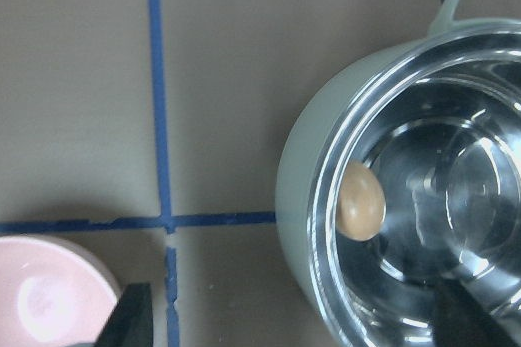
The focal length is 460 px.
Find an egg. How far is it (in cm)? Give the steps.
Location: (361, 210)
Edge pixels: (355, 239), (368, 168)
Size in pixels = sqrt((368 - 355)^2 + (239 - 168)^2) = 72 px
Actual size: about 5.1 cm
Depth = focal length * actual size / size in pixels = 460 * 5.1 / 72 = 32.6 cm
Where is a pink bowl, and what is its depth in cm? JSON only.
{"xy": [16, 298], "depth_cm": 37.2}
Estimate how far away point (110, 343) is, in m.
0.112
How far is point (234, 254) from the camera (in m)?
0.411
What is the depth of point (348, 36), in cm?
41.0
